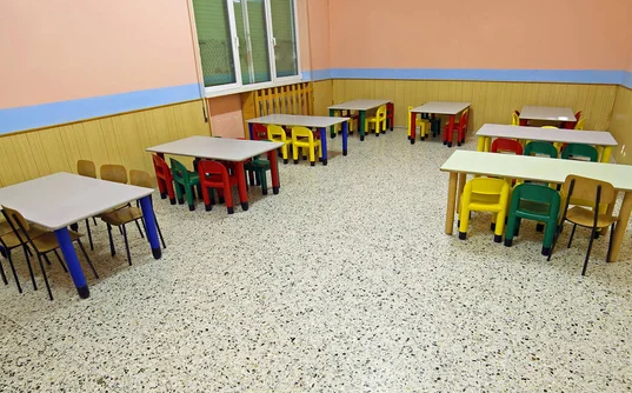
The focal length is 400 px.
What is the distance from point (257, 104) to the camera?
668cm

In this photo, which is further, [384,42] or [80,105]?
[384,42]

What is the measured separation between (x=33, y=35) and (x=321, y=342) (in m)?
3.84

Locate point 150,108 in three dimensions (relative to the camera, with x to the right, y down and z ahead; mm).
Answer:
(-2060, -1089, 5006)

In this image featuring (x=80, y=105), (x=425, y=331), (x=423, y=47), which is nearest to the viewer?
(x=425, y=331)

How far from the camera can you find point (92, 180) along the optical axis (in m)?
3.53

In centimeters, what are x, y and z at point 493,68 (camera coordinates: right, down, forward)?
(319, -229, 711)

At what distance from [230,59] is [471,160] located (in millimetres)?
4197

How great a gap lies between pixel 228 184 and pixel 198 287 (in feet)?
4.76

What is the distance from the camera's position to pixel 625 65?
615 cm

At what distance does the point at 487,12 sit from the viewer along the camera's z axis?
22.6 feet

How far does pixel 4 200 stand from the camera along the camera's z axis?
3140 mm

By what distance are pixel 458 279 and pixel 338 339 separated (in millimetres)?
1097

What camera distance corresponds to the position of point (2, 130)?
12.0 feet

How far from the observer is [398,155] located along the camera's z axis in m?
6.30

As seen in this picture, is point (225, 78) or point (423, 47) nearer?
point (225, 78)

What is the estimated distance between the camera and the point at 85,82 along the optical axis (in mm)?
4280

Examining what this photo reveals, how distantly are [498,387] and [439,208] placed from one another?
2367 mm

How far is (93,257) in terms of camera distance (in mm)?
3538

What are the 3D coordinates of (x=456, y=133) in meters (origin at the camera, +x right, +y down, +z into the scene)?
(2.44, -1.09, 6.89)

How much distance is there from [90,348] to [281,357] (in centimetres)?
119

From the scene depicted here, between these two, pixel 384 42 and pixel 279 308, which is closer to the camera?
pixel 279 308

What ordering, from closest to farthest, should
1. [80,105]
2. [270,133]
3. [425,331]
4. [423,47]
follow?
[425,331]
[80,105]
[270,133]
[423,47]
